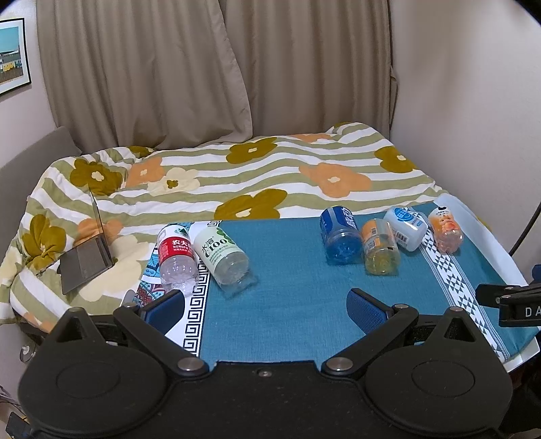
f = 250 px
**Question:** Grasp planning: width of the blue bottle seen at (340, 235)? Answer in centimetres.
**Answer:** 6.1 cm.

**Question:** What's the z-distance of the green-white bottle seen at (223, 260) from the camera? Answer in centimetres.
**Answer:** 36.4 cm.

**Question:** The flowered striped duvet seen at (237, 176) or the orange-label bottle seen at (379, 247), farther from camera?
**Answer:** The flowered striped duvet.

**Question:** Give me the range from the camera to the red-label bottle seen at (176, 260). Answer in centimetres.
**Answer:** 37.0 cm.

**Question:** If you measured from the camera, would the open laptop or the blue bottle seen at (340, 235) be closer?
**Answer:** The blue bottle.

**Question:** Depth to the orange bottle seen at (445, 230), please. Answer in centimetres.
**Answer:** 37.4 cm.

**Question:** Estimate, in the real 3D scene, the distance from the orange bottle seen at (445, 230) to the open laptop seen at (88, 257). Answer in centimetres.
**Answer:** 102.8 cm.

